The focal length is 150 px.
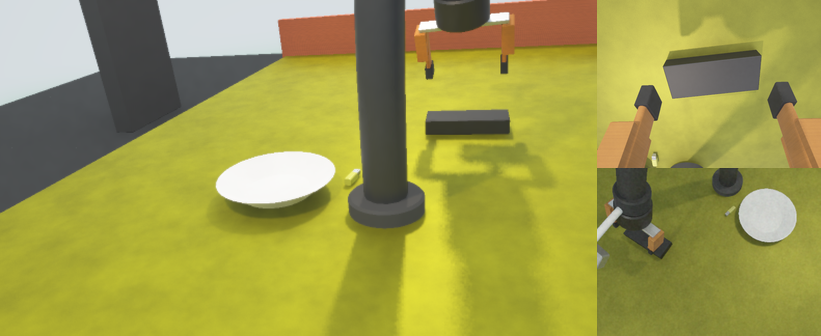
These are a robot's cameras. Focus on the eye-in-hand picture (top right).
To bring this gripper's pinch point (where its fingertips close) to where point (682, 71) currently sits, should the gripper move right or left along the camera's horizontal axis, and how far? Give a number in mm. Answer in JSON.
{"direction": "left", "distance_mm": 39}

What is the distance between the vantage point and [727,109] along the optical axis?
10.21 inches

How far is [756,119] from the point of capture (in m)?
0.274

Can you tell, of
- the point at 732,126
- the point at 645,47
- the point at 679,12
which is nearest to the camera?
the point at 679,12

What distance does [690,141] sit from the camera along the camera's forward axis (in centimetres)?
30.1

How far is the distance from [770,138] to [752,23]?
23.3 cm

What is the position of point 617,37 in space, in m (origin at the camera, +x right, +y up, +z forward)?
(-0.117, 0.059, 0.188)

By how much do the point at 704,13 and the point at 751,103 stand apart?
0.527 feet

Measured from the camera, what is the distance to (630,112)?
25.4 cm

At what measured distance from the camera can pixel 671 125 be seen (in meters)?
0.275

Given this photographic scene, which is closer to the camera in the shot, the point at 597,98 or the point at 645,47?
the point at 645,47

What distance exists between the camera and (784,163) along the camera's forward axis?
0.357 meters

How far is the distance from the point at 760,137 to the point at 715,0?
0.262 meters

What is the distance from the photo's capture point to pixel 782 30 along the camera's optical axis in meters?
0.191

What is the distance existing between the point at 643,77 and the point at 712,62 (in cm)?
10.8

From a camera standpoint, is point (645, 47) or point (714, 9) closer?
point (714, 9)

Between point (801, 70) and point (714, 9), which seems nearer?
point (714, 9)

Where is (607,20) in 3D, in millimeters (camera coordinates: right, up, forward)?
(-121, 76, 177)

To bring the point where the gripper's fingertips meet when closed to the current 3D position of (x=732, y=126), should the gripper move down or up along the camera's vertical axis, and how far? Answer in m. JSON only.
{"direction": "down", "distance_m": 0.072}

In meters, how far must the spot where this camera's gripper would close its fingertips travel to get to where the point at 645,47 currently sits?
0.123

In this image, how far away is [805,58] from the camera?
21.2 cm

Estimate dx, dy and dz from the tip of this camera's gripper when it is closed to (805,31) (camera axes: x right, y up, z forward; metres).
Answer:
(0.121, 0.076, 0.060)

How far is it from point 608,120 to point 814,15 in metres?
0.351

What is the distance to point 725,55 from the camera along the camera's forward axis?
19.6 cm

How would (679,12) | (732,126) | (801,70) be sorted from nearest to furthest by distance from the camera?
(679,12), (801,70), (732,126)

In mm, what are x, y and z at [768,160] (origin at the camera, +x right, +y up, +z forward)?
(140, -181, 348)

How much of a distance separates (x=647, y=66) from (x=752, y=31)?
151 millimetres
